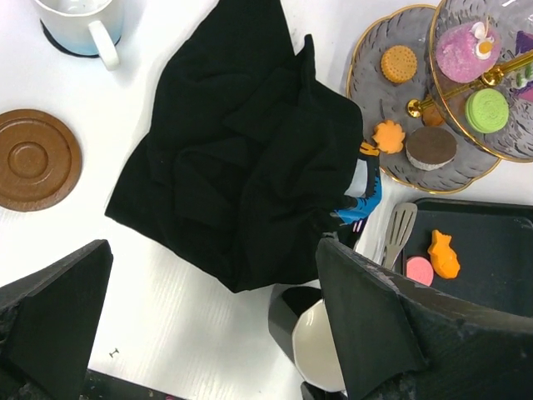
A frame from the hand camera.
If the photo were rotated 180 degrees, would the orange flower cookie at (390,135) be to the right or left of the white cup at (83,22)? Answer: left
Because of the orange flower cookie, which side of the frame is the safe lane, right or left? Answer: left
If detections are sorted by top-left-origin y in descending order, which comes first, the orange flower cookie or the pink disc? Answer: the pink disc
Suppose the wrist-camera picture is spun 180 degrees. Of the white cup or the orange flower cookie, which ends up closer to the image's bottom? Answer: the white cup
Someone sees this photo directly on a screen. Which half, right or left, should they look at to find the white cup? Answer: left
